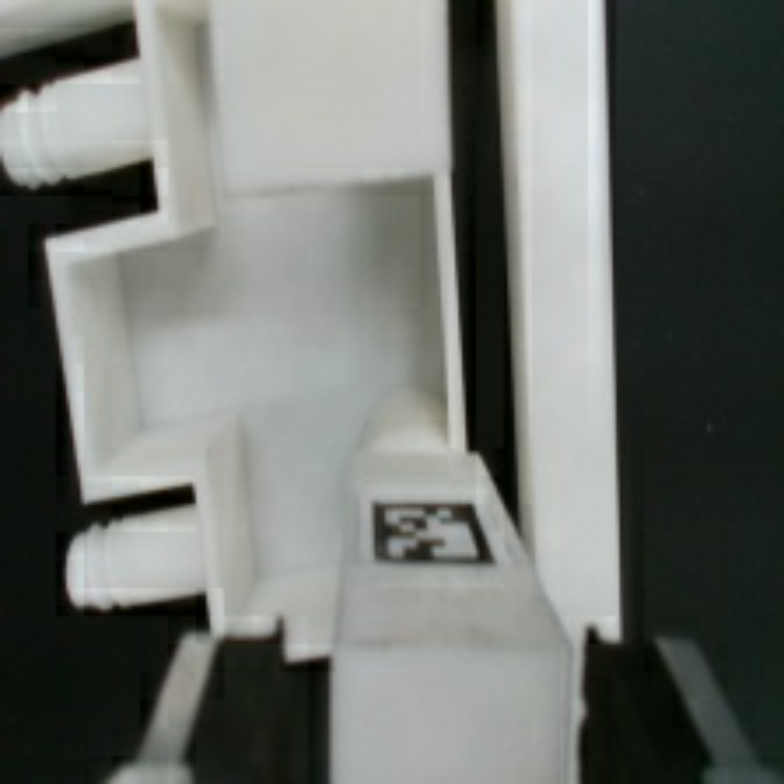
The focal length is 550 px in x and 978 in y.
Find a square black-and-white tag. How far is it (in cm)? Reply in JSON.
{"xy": [404, 533], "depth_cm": 9.6}
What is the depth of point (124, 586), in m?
0.16
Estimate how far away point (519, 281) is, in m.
0.13
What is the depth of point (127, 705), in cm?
18.5
